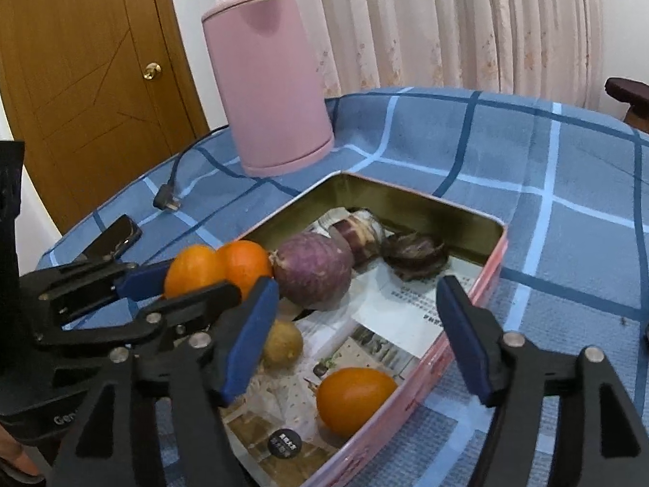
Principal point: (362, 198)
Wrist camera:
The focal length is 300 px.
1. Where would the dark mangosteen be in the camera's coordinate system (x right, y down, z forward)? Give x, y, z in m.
(0.038, 0.031, 0.182)
